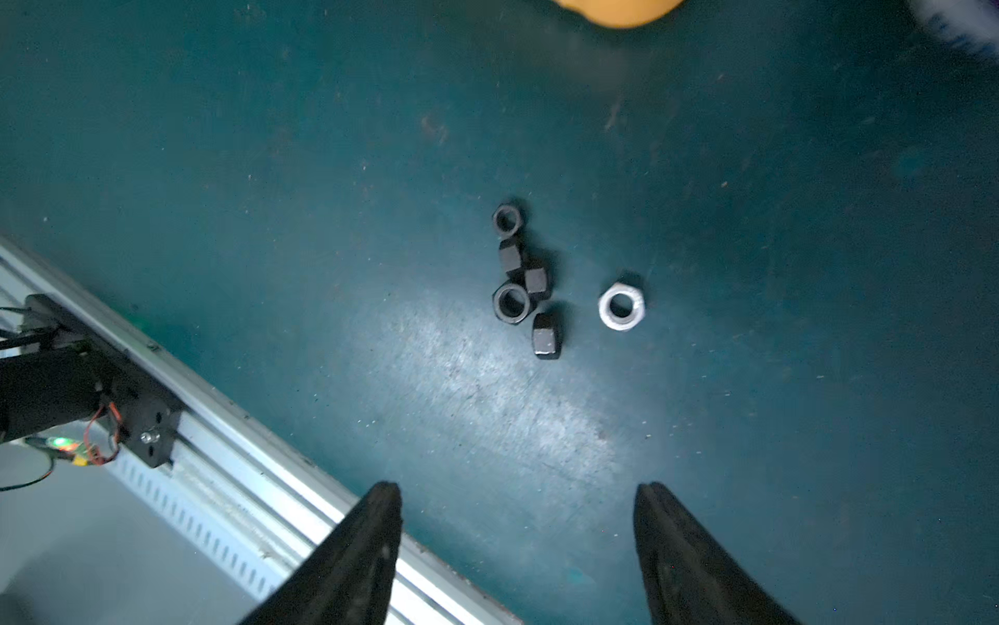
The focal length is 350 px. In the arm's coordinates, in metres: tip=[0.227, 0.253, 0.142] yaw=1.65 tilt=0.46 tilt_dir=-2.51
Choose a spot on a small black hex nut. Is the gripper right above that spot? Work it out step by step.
Small black hex nut: pixel (546, 339)
Spot straight below the gripper: (562, 378)
Offset right in the picture: about -0.008 m
Offset up in the picture: about 0.025 m
Picture right, in the arm's axes = (cos(yaw), sin(yaw)) = (cos(1.65), sin(1.65)) = (-0.079, 0.997)
Picture up, in the arm's axes = (-sin(yaw), cos(yaw)) = (-0.997, -0.079)
Move = offset right * picture right + offset up * picture up = -0.008 * (-0.079, 0.997) + 0.025 * (-0.997, -0.079) = (-0.024, -0.010) m
New position = tip + move = (0.227, 0.253) + (-0.024, -0.010) = (0.203, 0.243) m
Distance to move = sqrt((-0.024)^2 + (-0.010)^2) = 0.026 m
Lined up (within 0.02 m)? 0.026 >= 0.02, so no
